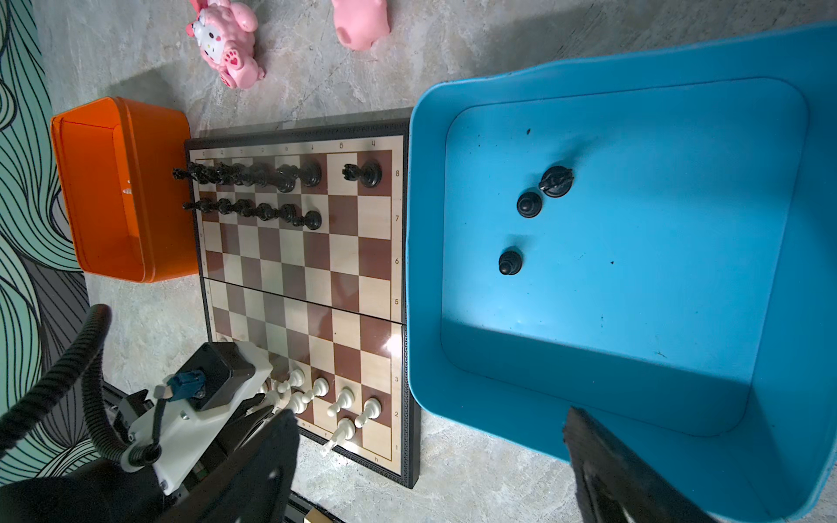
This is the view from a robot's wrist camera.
**Question:** After a horizontal flip of this frame, like a selfie preview, where would the blue tray near (661,318) appear: right or left?
1) left
2) right
**Answer:** 1)

**Question:** From which side should air be blown at the orange tray near (141,205) to move it toward the photo's middle, right or left?
1) left
2) right
**Answer:** 1)

**Question:** If the blue tray near (661,318) were pushed a little toward the left edge of the frame, would it get farther from the centre?
1) yes
2) no
**Answer:** 2)

